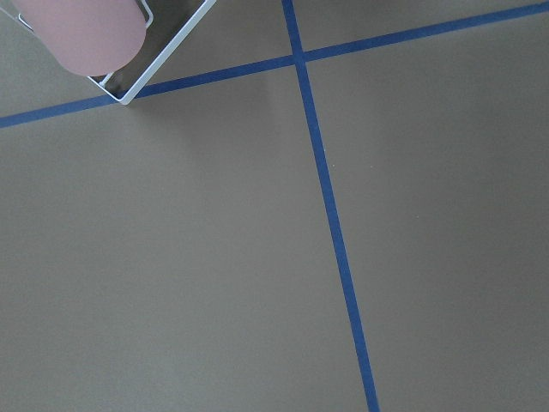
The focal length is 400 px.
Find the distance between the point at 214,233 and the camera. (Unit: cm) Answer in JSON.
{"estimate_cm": 38.0}
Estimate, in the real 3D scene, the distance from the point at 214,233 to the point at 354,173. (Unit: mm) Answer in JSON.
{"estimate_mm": 145}
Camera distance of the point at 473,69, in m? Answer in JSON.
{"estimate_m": 0.379}
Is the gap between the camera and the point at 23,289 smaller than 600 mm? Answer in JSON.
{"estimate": true}
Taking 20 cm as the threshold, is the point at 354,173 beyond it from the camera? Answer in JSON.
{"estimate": true}
